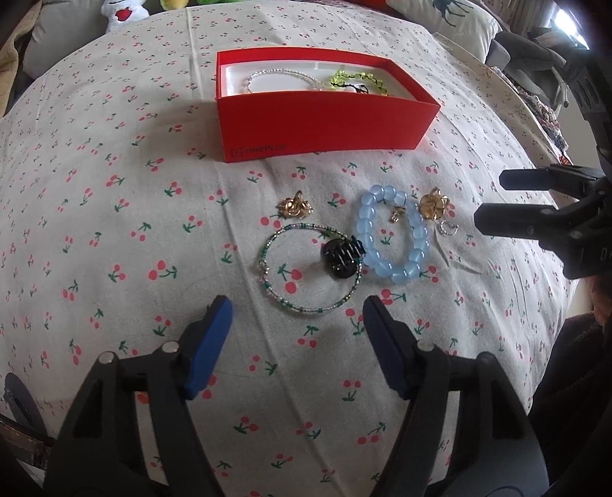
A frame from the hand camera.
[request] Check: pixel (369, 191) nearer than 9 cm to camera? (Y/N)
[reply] N
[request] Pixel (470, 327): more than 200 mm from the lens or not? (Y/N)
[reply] N
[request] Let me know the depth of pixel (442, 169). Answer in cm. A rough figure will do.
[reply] 19 cm
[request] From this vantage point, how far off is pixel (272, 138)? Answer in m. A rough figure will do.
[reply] 0.15 m
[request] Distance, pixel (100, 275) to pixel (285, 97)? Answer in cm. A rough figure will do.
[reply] 16 cm
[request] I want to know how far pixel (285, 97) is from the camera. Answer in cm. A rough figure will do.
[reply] 12 cm
